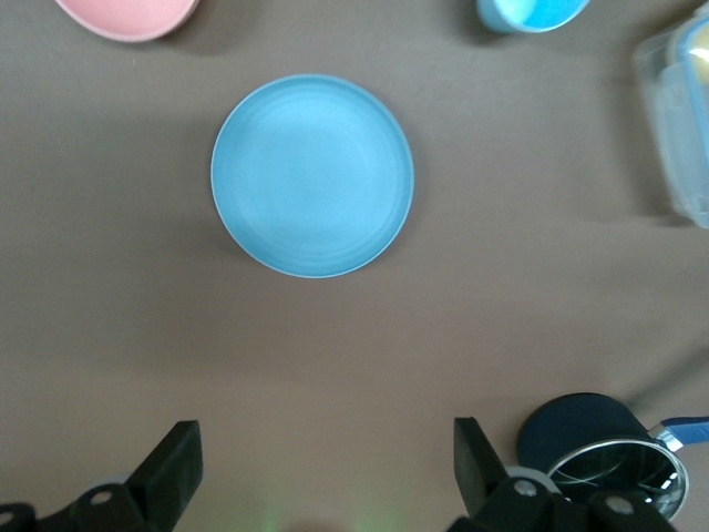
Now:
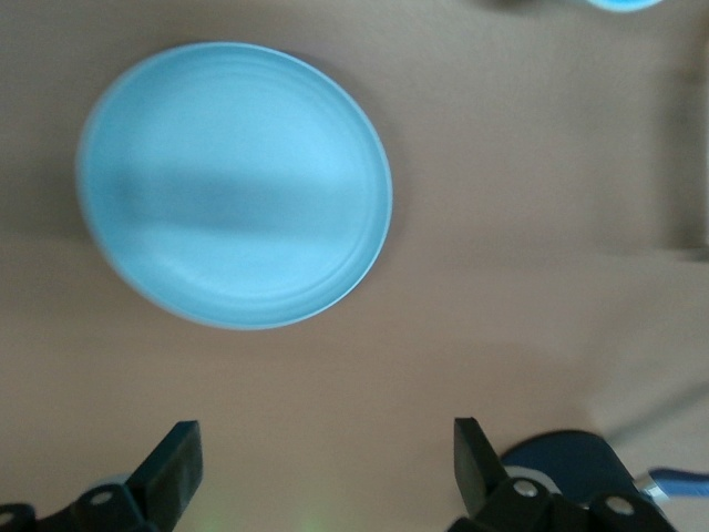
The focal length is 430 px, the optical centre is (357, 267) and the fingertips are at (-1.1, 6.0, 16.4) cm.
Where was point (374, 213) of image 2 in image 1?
[402, 189]
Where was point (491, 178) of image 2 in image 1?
[488, 162]
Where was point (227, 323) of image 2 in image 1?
[299, 274]
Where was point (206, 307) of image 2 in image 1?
[285, 263]
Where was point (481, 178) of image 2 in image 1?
[480, 162]
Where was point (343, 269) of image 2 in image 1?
[381, 233]
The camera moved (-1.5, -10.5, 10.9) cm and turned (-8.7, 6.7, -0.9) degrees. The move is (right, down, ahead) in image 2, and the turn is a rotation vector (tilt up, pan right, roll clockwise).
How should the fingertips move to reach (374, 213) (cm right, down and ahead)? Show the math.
Match in image 1: (402, 189)
Lens distortion: small
Corrected for the turn = (402, 189) rotated by (8.7, -6.7, 0.9) degrees = (354, 120)
Parallax in y = 120 - 213 = -93 px
Pixels from centre = 120 - 267 = -147 px
Depth = (focal length × move down - pixels from centre × move ahead) / parallax = (430 × (-10.5) - (-147) × 10.9) / (-93) = (-4515 - (-1602.3)) / (-93) = -2912.7 / (-93) = 31.3 cm
Right of the camera = (x - centre x) × depth / focal length = (374 - 357) × 31.3 / 430 = 1.2 cm
Down from the camera = (y - centre y) × depth / focal length = (213 - 267) × 31.3 / 430 = -3.9 cm
Offset = (right, down, depth) - fingertips = (1.2, -3.9, 31.3) - (-1.1, 6.0, 16.4) = (2.3, -9.9, 14.9) cm
If I closed now, would that point be between the fingertips? no
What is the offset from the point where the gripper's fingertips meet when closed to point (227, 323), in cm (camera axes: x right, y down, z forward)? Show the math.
Match in image 1: (299, 274)
Lens distortion: small
Corrected for the turn = (299, 274) rotated by (8.7, -6.7, 0.9) degrees = (246, 206)
Parallax in y = 206 - 323 = -117 px
Pixels from centre = 206 - 267 = -61 px
Depth = (focal length × move down - pixels from centre × move ahead) / parallax = (430 × (-10.5) - (-61) × 10.9) / (-117) = (-4515 - (-664.9)) / (-117) = -3850.1 / (-117) = 32.9 cm
Right of the camera = (x - centre x) × depth / focal length = (227 - 357) × 32.9 / 430 = -9.9 cm
Down from the camera = (y - centre y) × depth / focal length = (323 - 267) × 32.9 / 430 = 4.3 cm
Offset = (right, down, depth) - fingertips = (-9.9, 4.3, 32.9) - (-1.1, 6.0, 16.4) = (-8.8, -1.7, 16.5) cm
If I closed now, would that point be between the fingertips? no
